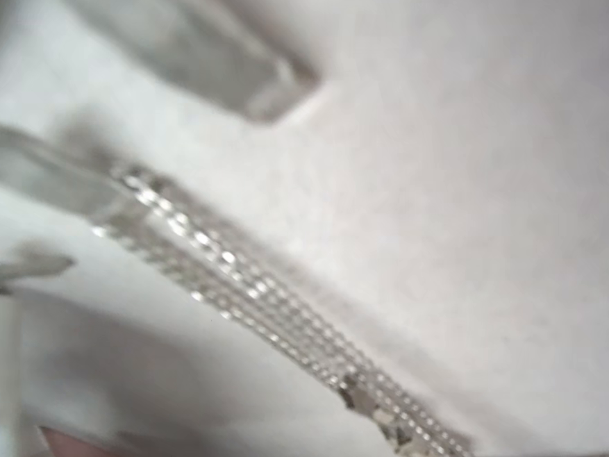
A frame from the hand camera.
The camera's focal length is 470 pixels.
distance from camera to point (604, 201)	45mm
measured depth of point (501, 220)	49mm
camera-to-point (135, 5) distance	47mm
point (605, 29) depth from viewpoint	38mm
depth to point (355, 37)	43mm
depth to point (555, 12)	39mm
